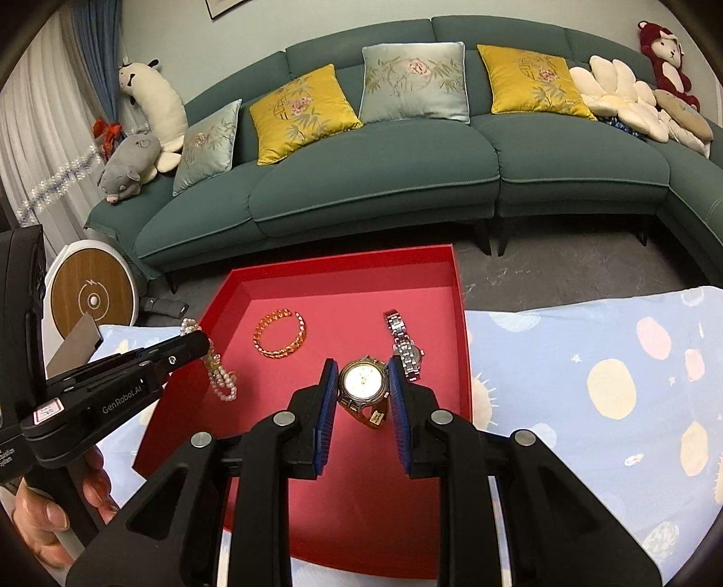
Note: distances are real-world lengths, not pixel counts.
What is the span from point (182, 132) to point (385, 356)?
5.872 feet

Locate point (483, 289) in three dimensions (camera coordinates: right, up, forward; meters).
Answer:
(0.351, 0.011, 0.751)

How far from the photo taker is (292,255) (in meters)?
1.15

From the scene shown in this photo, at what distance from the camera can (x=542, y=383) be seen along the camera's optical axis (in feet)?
0.55

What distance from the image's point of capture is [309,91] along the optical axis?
0.88 metres

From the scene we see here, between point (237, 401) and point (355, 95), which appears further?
point (355, 95)

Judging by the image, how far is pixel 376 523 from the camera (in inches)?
5.17

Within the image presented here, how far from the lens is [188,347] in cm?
15.3

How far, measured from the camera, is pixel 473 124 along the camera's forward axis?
73.7 cm

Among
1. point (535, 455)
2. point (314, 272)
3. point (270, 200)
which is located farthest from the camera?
point (270, 200)

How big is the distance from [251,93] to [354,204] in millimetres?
1006

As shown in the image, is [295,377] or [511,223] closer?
[295,377]

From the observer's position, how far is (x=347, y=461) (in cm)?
16.8

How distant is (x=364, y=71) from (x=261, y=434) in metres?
1.25

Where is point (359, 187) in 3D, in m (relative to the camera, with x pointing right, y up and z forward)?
(-0.007, 0.264, 0.660)

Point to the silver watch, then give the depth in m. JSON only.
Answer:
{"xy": [405, 346], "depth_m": 0.218}

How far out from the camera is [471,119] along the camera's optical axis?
2.601 ft

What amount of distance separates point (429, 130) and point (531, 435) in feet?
2.78
